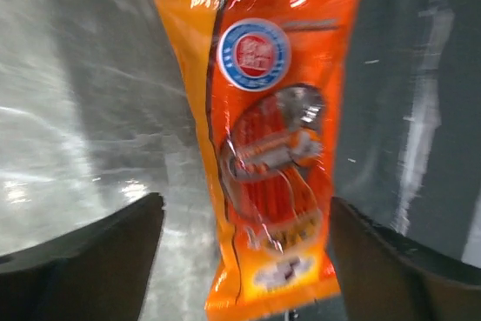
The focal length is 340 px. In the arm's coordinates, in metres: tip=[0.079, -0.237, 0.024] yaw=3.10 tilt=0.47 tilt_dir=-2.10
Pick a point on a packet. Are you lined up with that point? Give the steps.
Packet: at (257, 23)
Going straight down, the gripper lands at: (246, 202)
Offset right in the picture: about 0.005 m
Offset up in the picture: about 0.073 m
Picture right, in the arm's axes = (cos(yaw), sin(yaw)) = (cos(3.10), sin(3.10)) = (-0.999, 0.042)
Picture up, in the arm's axes = (-sin(yaw), cos(yaw)) = (-0.042, -0.999)
Move = offset right * picture right + offset up * picture up = 0.005 * (-0.999, 0.042) + 0.073 * (-0.042, -0.999) = (-0.008, -0.073) m
Goal = tip + move = (0.079, -0.237) + (-0.008, -0.073) = (0.071, -0.310) m
Distance to move = sqrt((-0.008)^2 + (-0.073)^2) = 0.073 m
Lined up (within 0.02 m)? 0.073 >= 0.02, so no
